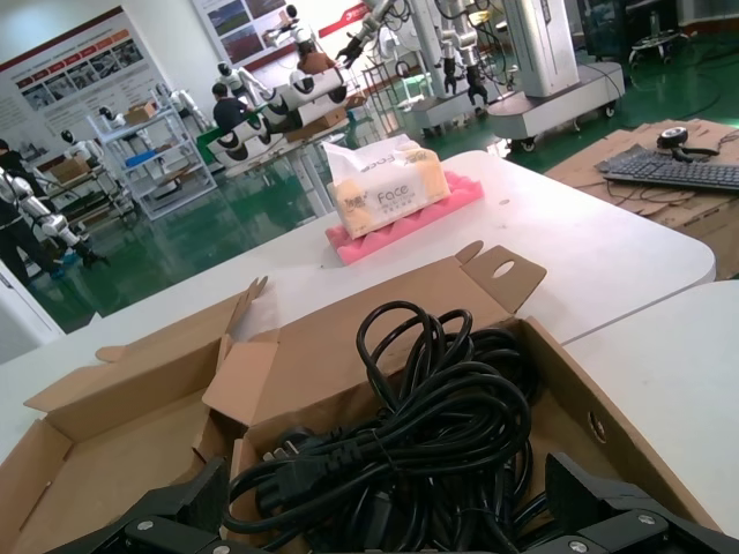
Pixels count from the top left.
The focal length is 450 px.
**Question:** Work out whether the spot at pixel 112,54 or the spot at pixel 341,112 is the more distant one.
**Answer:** The spot at pixel 112,54, by depth.

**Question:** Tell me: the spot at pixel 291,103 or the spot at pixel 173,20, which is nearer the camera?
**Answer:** That would be the spot at pixel 291,103.

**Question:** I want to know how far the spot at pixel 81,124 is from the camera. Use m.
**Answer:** Roughly 4.9 m from the viewpoint.

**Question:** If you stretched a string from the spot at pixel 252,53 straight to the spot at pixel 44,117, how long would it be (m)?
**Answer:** That's roughly 2.3 m.

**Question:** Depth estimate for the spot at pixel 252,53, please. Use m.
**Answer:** 5.1 m, roughly.

